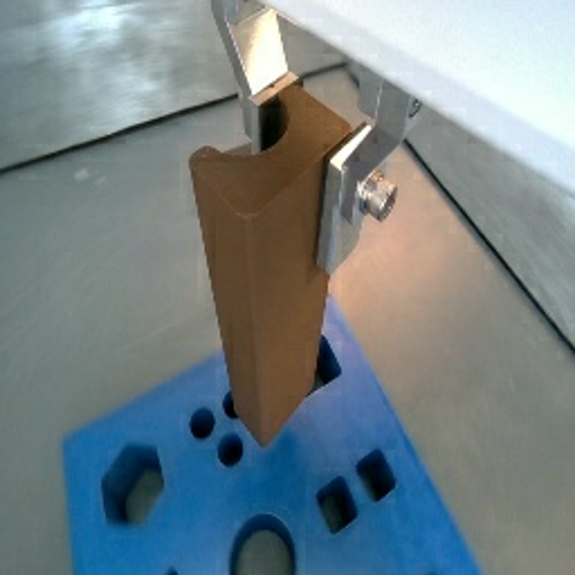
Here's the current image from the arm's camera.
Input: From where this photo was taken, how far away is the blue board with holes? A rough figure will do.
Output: It's 0.24 meters away.
